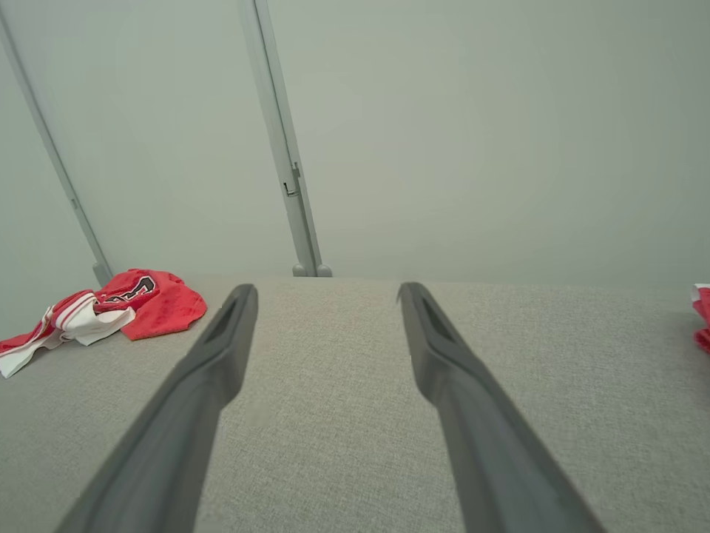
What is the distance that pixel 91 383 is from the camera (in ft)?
1.20

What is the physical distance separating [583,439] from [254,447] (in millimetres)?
216

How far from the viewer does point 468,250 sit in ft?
2.36

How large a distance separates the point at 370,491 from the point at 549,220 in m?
0.56

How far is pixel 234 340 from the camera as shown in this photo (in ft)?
0.28

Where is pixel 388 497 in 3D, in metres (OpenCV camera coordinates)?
(0.020, 0.136, 0.219)

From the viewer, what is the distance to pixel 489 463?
6.5 cm

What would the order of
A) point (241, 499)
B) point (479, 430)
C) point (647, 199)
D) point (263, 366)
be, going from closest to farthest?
point (479, 430) < point (241, 499) < point (263, 366) < point (647, 199)

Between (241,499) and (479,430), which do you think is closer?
(479,430)

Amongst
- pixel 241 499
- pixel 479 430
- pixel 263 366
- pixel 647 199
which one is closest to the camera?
pixel 479 430

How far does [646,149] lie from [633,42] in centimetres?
14.4

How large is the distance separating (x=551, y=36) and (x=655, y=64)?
0.14 meters

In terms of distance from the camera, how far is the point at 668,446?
22.5 cm

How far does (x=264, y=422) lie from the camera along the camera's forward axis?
0.922 feet

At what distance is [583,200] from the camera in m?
0.60

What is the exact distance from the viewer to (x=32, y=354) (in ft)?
1.45

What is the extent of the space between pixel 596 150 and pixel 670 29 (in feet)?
0.54

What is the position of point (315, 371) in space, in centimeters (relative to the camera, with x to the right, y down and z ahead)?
(-3.5, 9.3, 32.6)

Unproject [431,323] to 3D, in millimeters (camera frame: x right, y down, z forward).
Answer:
(19, 14, 95)

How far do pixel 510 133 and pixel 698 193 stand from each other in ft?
0.86

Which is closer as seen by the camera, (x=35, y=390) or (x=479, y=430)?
(x=479, y=430)

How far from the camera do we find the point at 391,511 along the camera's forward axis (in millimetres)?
212

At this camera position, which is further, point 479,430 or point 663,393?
point 663,393
